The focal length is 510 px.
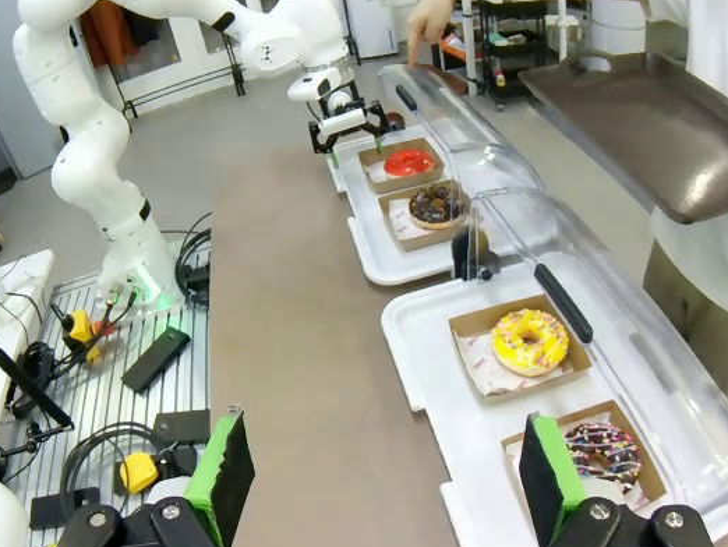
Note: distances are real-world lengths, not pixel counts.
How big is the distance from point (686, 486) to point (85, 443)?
0.85 metres

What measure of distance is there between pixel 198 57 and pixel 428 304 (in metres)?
3.93

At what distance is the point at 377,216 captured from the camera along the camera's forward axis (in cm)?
86.9

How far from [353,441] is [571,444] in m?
0.25

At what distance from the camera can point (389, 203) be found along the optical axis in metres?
0.87

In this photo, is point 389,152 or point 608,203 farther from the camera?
point 608,203

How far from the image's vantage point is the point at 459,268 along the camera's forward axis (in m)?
0.71

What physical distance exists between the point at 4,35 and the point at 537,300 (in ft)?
13.98

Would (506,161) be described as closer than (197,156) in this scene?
Yes

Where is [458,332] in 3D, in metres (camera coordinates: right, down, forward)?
(0.122, 0.076, 0.647)

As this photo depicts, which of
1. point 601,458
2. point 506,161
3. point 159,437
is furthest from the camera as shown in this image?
point 159,437

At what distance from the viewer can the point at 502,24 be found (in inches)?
111.64

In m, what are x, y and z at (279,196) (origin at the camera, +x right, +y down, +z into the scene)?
(-0.168, -0.155, 0.994)

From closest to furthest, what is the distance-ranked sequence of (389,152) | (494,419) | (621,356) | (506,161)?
1. (621,356)
2. (494,419)
3. (506,161)
4. (389,152)

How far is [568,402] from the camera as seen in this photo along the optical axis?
54.2 cm

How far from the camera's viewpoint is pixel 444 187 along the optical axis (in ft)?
2.81

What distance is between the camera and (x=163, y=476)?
701mm

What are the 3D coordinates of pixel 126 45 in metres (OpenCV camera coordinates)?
(-1.893, -1.834, 3.466)

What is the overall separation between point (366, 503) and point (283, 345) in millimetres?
265

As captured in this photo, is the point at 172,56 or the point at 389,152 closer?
the point at 389,152

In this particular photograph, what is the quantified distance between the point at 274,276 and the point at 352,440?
13.06 inches

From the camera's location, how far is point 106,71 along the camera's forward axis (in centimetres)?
358.7

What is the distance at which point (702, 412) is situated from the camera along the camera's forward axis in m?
0.34
